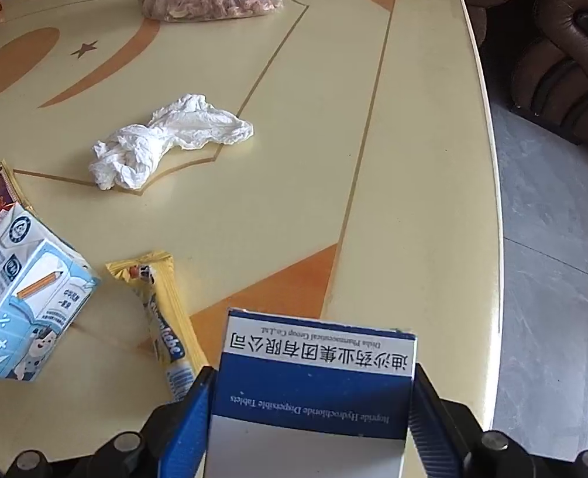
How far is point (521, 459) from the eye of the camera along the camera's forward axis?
55 millimetres

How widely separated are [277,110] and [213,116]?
0.055 m

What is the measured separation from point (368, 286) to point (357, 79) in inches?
7.90

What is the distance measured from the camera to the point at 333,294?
20.5cm

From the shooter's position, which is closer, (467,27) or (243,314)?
(243,314)

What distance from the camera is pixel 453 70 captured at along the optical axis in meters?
0.330

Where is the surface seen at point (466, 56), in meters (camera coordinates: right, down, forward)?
(0.197, -0.222, 0.351)

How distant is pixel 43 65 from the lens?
1.099 ft

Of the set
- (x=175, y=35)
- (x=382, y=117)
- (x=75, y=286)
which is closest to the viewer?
(x=75, y=286)

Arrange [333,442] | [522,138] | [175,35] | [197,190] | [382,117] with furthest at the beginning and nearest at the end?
[522,138] → [175,35] → [382,117] → [197,190] → [333,442]

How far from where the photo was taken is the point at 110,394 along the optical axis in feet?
0.560

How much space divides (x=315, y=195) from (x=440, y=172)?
10.0cm

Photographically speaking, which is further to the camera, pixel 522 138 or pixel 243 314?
pixel 522 138

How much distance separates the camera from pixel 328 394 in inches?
3.78

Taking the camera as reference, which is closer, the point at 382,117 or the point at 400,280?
the point at 400,280

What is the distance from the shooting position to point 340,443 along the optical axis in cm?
9.0

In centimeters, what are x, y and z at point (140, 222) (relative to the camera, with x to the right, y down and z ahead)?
(-10.2, -1.3, 22.4)

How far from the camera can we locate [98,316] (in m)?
0.192

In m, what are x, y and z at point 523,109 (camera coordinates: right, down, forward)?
(0.767, -0.467, 0.991)

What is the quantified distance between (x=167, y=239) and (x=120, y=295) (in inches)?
1.82

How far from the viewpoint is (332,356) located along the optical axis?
0.101m

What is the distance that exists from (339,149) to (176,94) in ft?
0.500

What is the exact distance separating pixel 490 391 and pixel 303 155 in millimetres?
200
